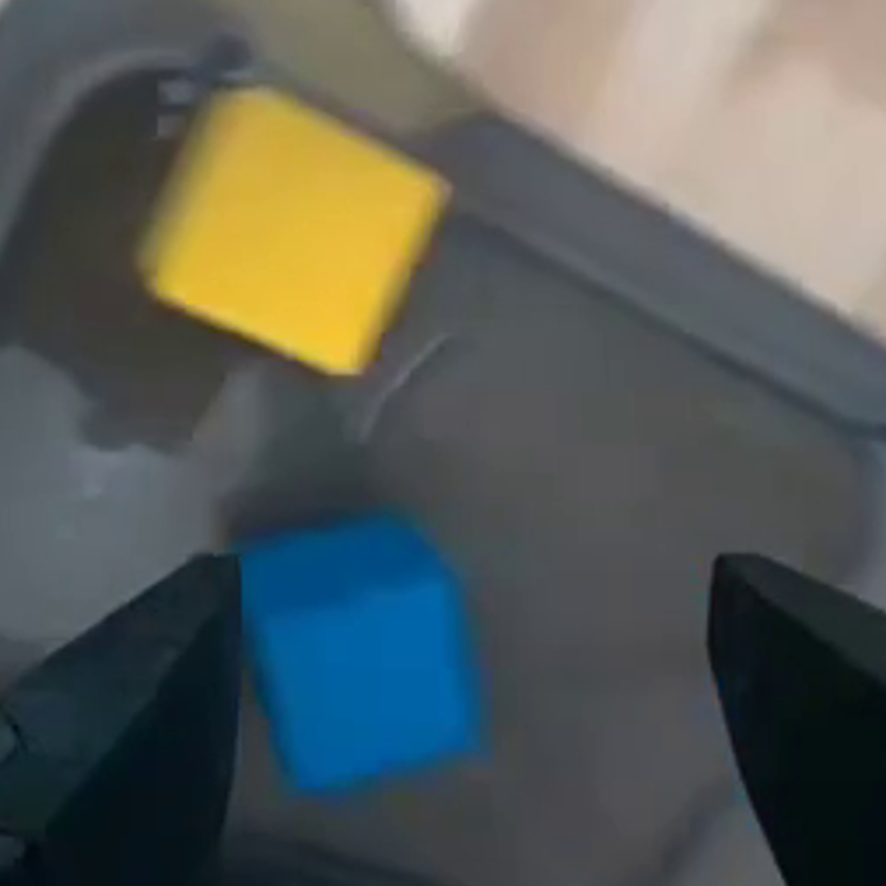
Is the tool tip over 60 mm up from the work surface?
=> Yes
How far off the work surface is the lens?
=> 184 mm
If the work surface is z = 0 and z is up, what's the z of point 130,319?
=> 0 mm
